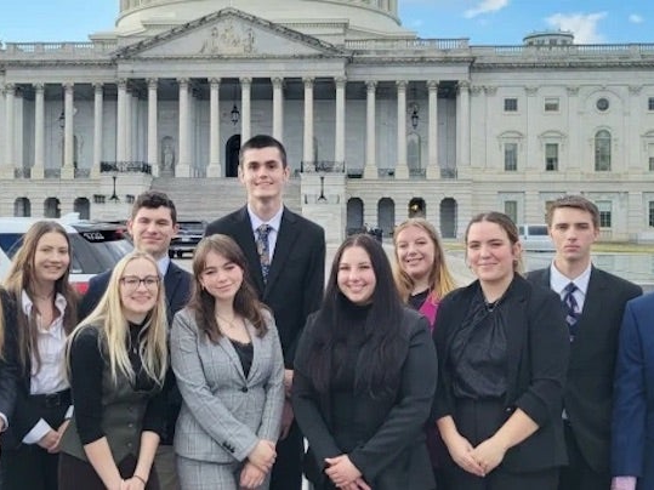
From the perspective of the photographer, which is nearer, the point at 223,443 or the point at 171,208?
the point at 223,443

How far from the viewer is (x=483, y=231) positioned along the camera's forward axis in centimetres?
670

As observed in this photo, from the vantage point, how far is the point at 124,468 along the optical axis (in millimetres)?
6207

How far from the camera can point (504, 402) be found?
254 inches

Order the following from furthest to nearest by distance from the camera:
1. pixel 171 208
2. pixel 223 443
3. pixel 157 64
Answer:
pixel 157 64, pixel 171 208, pixel 223 443

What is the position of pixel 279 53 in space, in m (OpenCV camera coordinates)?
(-3.59, -14.45, 68.03)

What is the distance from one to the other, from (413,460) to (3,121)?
71.6 meters

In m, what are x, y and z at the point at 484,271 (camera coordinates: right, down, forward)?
(1.15, 0.19, 6.66)

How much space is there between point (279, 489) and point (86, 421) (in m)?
1.92

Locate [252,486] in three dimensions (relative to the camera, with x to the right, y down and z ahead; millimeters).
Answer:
(-520, 1701, 6308)

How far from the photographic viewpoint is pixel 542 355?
644cm

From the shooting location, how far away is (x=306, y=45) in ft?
223

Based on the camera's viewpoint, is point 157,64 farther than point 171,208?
Yes

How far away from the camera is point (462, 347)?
6592 millimetres

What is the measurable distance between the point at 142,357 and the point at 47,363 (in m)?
1.06

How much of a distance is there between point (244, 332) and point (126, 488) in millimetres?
1349

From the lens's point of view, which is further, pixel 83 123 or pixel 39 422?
pixel 83 123

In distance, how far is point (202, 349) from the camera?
6.29 metres

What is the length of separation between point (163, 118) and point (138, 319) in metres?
70.1

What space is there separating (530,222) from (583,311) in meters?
66.6

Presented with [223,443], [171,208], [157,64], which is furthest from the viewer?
[157,64]

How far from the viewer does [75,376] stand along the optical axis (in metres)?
6.04

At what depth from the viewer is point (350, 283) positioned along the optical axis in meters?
6.34
